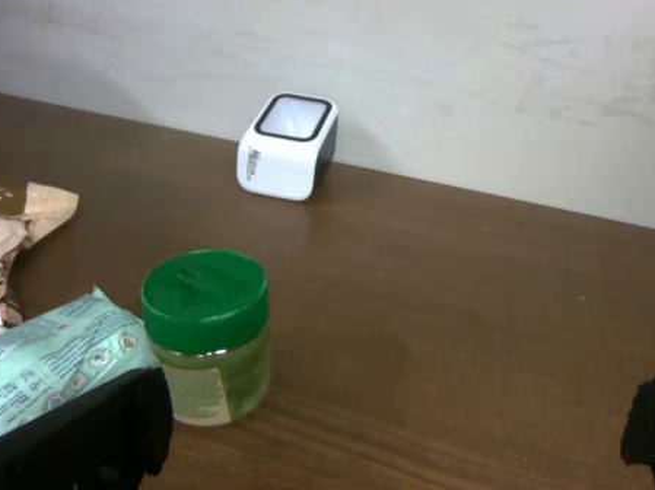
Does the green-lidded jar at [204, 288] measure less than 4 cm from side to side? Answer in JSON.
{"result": false}
